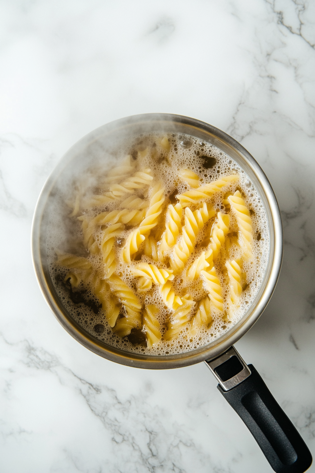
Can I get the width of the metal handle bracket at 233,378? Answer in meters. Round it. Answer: My estimate is 0.02 m.
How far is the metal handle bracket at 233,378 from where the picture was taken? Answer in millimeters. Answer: Depth: 310 mm.
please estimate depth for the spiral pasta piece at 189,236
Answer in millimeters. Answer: About 344 mm.
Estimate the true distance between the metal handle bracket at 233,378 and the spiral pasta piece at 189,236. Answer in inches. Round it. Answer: My estimate is 4 in.
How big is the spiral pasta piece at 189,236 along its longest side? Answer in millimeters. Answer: 53 mm, roughly.
